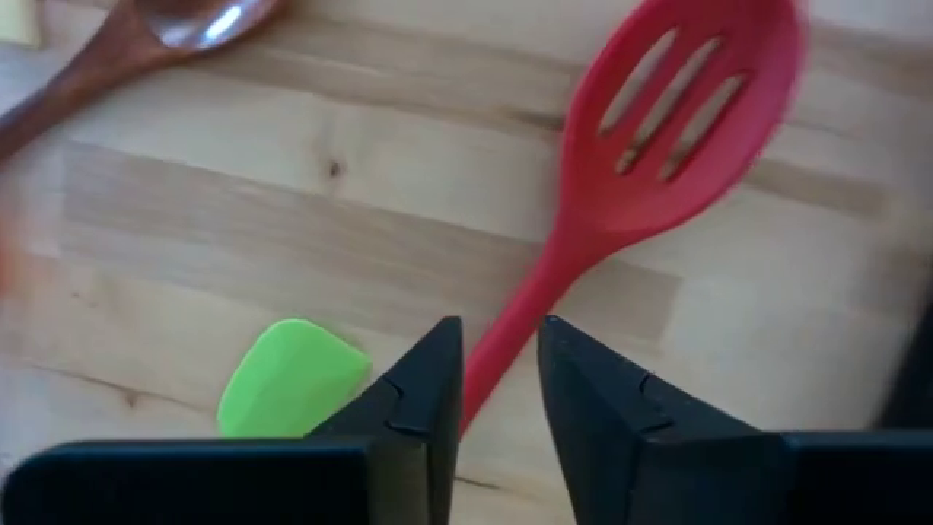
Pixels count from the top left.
How far must the fingertips go to be at the red slotted spoon near 685,101? Use a full sentence.
The distance from the fingertips to the red slotted spoon near 685,101 is 10.1cm.
Which is nearer to the fingers' tips: the little near 490,365 or the wooden spoon near 146,35? Use a full sentence.
Between the little near 490,365 and the wooden spoon near 146,35, the end effector is closest to the little.
